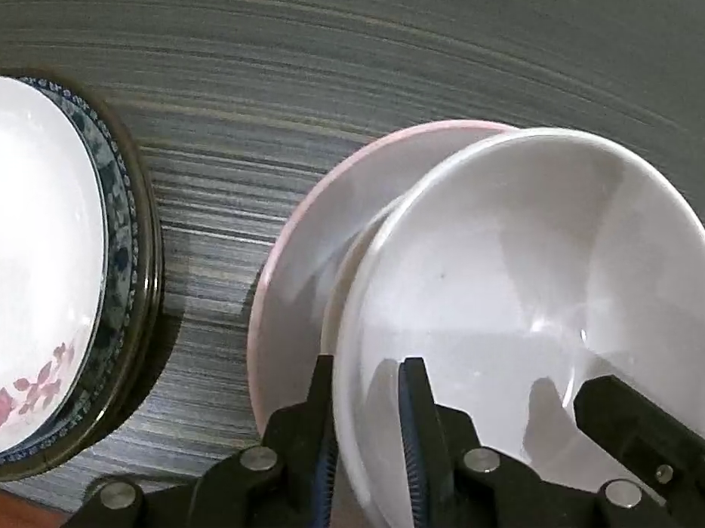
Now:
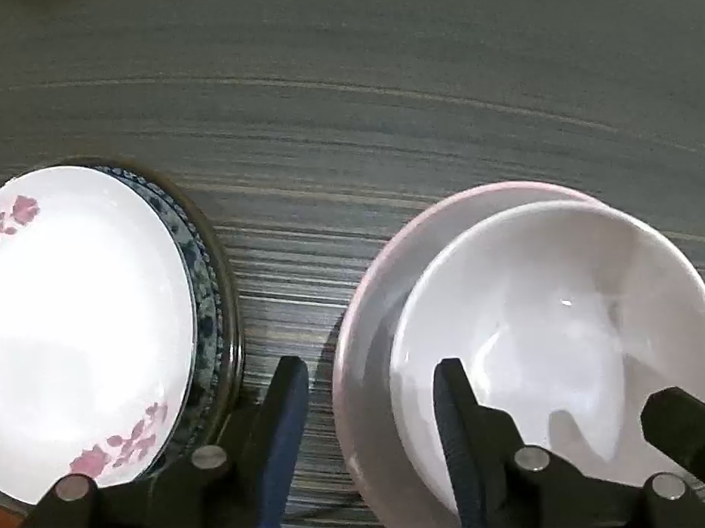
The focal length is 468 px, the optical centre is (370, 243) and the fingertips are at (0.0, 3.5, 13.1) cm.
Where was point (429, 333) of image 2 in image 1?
[389, 286]
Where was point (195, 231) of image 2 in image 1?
[117, 151]
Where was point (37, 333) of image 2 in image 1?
out of view
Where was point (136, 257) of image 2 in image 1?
[54, 179]
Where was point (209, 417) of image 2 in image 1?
[118, 361]
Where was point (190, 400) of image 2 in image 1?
[98, 340]
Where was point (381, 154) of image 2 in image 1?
[334, 81]
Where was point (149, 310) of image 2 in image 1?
[64, 239]
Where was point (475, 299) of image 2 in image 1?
[443, 245]
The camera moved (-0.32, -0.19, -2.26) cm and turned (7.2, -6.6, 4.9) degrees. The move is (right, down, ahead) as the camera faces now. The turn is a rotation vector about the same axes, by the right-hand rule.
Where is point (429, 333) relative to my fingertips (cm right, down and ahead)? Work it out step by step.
Match in image 1: (389, 286)
Lens distortion: too large to triangulate
Depth by eye ≈ 14.4 cm
Right of the camera = (x - centre x) × depth / focal length = (429 - 370) × 14.4 / 468 = 1.8 cm
Down from the camera = (y - centre y) × depth / focal length = (333 - 243) × 14.4 / 468 = 2.8 cm
From the fingertips = (right, down, depth) - fingertips = (1.8, 2.8, 14.4) - (0.0, 3.5, 13.1) = (1.8, -0.7, 1.3) cm
Would the fingertips close on that exact spot? maybe
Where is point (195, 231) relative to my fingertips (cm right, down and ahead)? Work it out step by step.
Match in image 1: (117, 151)
Lens distortion: too large to triangulate
Depth by eye ≈ 19.7 cm
Right of the camera ≈ -7.7 cm
Down from the camera ≈ -0.5 cm
From the fingertips = (right, down, depth) - fingertips = (-7.7, -0.5, 19.7) - (0.0, 3.5, 13.1) = (-7.7, -4.0, 6.6) cm
Would the fingertips close on that exact spot? no
